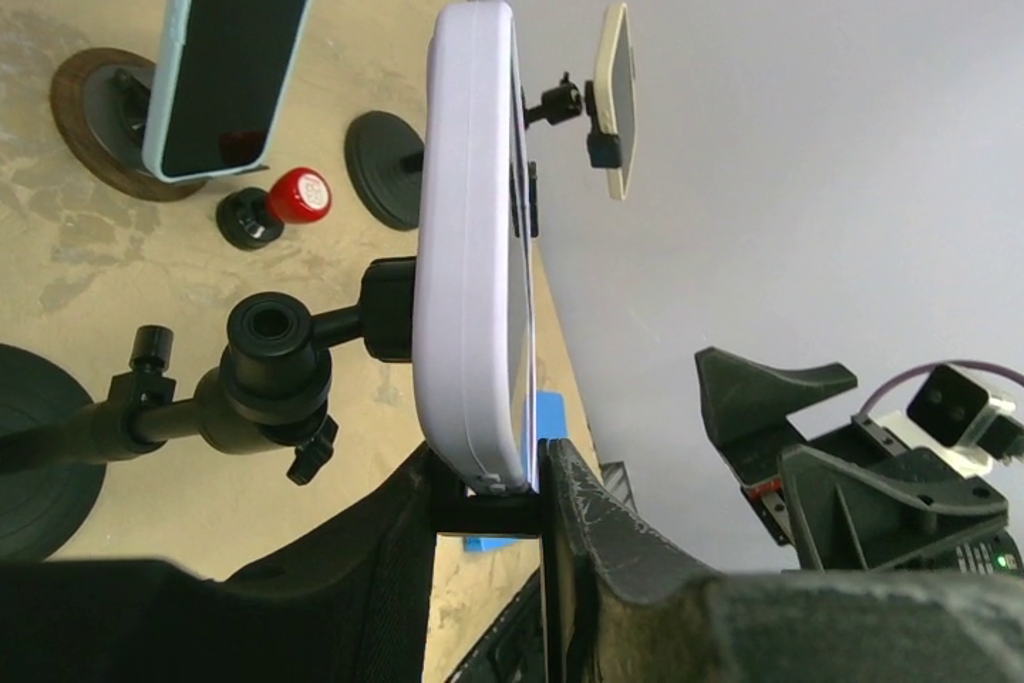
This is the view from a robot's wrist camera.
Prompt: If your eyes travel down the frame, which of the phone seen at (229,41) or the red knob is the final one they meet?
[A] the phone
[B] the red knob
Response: [B] the red knob

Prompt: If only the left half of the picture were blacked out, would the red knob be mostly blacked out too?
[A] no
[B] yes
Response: [B] yes

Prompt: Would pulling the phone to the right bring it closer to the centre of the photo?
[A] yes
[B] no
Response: [A] yes

